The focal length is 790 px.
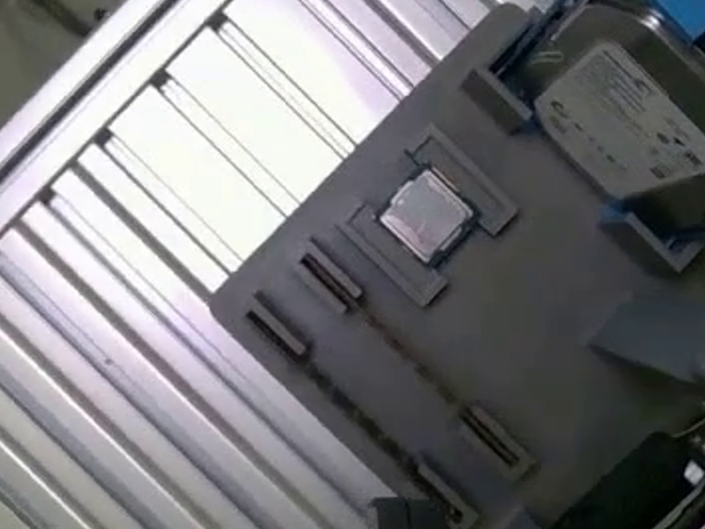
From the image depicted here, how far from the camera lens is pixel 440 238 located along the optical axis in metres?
0.362

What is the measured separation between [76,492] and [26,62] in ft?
2.764

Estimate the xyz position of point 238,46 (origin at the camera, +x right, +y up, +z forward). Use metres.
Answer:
(-0.055, 0.104, 0.381)

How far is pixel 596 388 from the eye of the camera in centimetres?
37.4

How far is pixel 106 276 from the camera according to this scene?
38.1 cm

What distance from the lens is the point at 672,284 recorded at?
14.72 inches

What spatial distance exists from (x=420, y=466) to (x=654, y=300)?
0.130 meters

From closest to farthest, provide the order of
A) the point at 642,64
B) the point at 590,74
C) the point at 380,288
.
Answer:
the point at 642,64
the point at 590,74
the point at 380,288

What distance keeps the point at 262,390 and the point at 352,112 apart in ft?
0.461

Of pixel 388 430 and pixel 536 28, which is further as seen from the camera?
pixel 388 430

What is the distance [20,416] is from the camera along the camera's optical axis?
15.03 inches

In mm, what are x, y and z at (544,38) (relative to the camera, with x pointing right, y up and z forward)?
(72, 85, 298)

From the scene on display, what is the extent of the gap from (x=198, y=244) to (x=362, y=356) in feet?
0.313

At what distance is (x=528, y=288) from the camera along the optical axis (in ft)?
1.225

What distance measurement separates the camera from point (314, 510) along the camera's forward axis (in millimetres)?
383

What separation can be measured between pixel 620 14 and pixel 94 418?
0.961 feet

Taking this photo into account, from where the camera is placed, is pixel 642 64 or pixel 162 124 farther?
pixel 162 124

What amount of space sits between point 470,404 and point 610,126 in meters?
0.144

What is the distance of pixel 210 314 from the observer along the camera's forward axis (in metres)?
0.381

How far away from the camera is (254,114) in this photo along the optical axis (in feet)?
1.245

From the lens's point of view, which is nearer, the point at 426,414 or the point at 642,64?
the point at 642,64

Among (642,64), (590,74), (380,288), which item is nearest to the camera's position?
(642,64)

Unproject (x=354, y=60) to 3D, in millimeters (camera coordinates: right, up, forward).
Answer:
(1, 97, 380)
